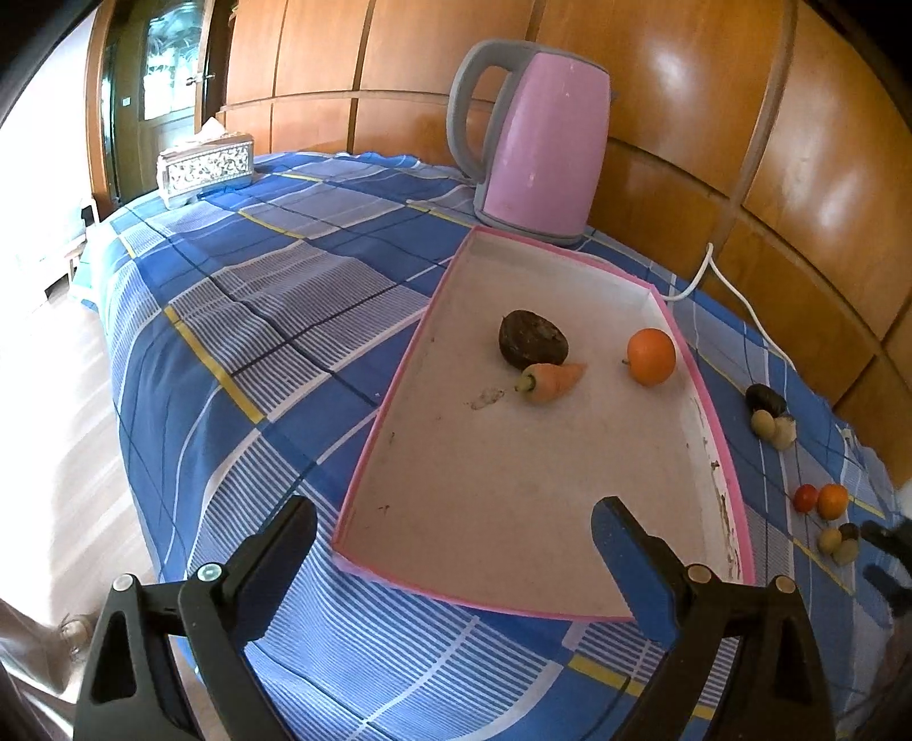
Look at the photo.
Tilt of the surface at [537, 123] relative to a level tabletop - 83°
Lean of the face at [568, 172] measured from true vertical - 5°
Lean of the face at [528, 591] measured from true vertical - 89°
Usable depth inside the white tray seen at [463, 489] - 0.9 in
